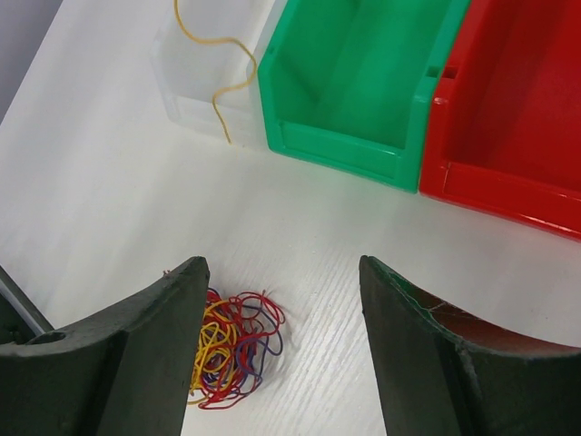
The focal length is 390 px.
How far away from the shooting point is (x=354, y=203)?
30.1 centimetres

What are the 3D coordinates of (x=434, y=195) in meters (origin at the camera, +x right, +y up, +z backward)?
(0.089, 0.014, -0.245)

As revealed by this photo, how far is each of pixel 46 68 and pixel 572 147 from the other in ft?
2.06

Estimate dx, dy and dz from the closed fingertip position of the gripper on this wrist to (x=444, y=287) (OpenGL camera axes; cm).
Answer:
(10.5, -2.9, -11.1)

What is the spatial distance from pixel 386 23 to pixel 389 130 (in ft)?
0.31

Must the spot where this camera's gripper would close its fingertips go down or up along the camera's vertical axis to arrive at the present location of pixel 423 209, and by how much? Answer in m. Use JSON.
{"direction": "up", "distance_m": 0.023}

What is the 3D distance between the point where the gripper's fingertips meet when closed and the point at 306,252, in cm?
16.2

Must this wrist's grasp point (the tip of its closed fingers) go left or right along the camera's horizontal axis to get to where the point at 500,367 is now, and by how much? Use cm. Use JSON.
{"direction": "right", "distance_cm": 3.2}

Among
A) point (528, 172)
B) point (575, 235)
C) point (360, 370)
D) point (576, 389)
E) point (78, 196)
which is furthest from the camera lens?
point (78, 196)

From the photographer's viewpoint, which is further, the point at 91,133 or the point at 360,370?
the point at 91,133

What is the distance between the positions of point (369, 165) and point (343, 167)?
2.0 centimetres

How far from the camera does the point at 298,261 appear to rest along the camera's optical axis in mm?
312

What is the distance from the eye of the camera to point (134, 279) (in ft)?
1.26

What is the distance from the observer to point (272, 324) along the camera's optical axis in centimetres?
30.8

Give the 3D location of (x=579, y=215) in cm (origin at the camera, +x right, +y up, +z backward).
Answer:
(15.0, 0.1, -20.4)

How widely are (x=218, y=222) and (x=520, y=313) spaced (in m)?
0.24

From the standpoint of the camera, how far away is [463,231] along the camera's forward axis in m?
0.26

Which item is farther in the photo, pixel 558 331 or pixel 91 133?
pixel 91 133

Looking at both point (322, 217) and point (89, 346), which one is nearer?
point (89, 346)

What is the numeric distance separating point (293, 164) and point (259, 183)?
36mm

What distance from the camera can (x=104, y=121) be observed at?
46.3 centimetres

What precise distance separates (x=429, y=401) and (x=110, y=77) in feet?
1.69

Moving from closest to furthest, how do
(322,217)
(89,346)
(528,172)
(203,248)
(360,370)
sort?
(89,346), (528,172), (360,370), (322,217), (203,248)

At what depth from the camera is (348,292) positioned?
0.945 feet

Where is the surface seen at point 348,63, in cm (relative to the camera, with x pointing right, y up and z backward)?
(4.8, 12.9, -32.8)

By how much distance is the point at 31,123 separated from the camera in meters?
0.54

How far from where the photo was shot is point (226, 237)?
0.35m
